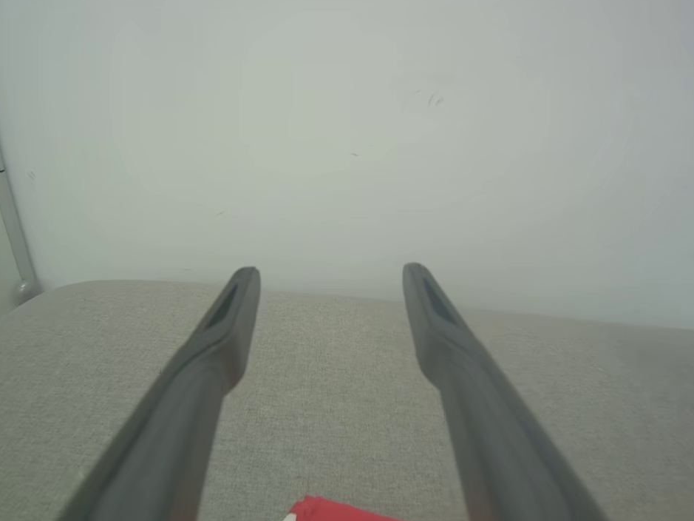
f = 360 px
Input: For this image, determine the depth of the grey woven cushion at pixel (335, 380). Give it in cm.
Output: 33.2
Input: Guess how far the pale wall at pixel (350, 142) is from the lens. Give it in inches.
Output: 21.7
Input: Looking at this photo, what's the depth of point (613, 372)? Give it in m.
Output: 0.380
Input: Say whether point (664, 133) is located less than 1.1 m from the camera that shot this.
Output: Yep.
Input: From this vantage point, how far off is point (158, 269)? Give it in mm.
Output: 648
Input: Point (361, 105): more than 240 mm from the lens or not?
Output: Yep.
